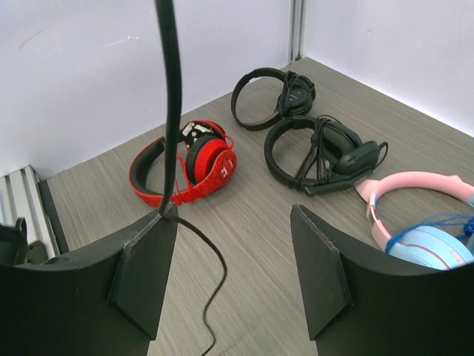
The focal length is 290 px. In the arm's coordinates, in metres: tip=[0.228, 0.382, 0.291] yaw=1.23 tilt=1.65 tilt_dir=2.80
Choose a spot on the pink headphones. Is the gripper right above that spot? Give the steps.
Pink headphones: at (428, 246)
Going straight down, the gripper lands at: (257, 351)
Gap right in the picture ≈ 0.206 m
Gap up in the picture ≈ 0.086 m
Picture right, in the arm's axes = (cos(yaw), sin(yaw)) = (cos(1.23), sin(1.23)) = (0.334, 0.942)
Picture up, in the arm's axes = (-sin(yaw), cos(yaw)) = (-0.942, 0.334)
Move = gap right * picture right + gap up * picture up = 0.206 * (0.334, 0.942) + 0.086 * (-0.942, 0.334) = (-0.012, 0.223) m
Goal = tip + move = (0.228, 0.382) + (-0.012, 0.223) = (0.216, 0.605) m
Distance to move = sqrt((-0.012)^2 + 0.223^2) = 0.223 m
Lined up (within 0.02 m)? 0.223 >= 0.02, so no
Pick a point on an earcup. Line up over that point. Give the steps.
Earcup: at (206, 148)
Going straight down, the gripper lands at: (257, 351)
Gap right in the picture ≈ -0.067 m
Gap up in the picture ≈ 0.265 m
Picture right, in the arm's axes = (cos(yaw), sin(yaw)) = (cos(1.23), sin(1.23)) = (0.334, 0.942)
Picture up, in the arm's axes = (-sin(yaw), cos(yaw)) = (-0.942, 0.334)
Move = gap right * picture right + gap up * picture up = -0.067 * (0.334, 0.942) + 0.265 * (-0.942, 0.334) = (-0.272, 0.025) m
Goal = tip + move = (0.228, 0.382) + (-0.272, 0.025) = (-0.044, 0.407) m
Distance to move = sqrt((-0.272)^2 + 0.025^2) = 0.273 m
Lined up before moving (within 0.02 m)? 0.273 >= 0.02, so no
